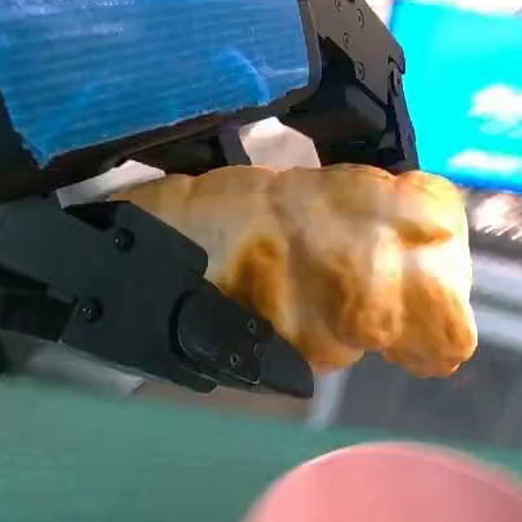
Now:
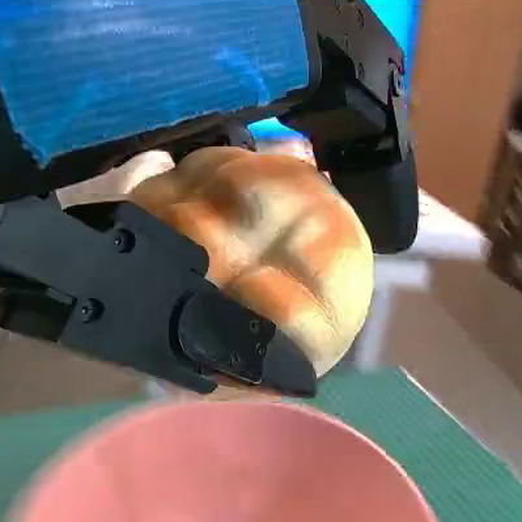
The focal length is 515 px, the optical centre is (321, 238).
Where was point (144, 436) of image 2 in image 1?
[323, 482]
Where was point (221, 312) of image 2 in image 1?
on the gripper
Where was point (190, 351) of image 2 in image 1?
on the gripper
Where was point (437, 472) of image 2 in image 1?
out of view
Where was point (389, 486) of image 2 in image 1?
out of view
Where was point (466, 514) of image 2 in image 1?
out of view
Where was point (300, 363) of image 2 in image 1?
on the gripper
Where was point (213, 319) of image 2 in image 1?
on the gripper
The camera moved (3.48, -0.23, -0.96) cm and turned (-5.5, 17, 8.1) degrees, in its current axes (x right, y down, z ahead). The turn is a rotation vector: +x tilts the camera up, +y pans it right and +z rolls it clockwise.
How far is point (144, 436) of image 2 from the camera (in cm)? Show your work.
In image 1: (323, 482)
Lens distortion: small
Corrected for the turn = (323, 482) rotated by (5.5, -17, -8.1) degrees = (201, 439)
Shift in x = 201 - 144 = 57 px
Pixels from centre = 201 - 321 = -120 px
Depth = (focal length * move right - pixels from centre * move ahead) / shift = (515 * 3.48 - (-120) * (-0.96)) / 57 = (1792.2 - 115.2) / 57 = 1677 / 57 = 29.4 cm
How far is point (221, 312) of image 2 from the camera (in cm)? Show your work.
In image 1: it moves with the camera, so can't triangulate
Depth ≈ 10.5 cm
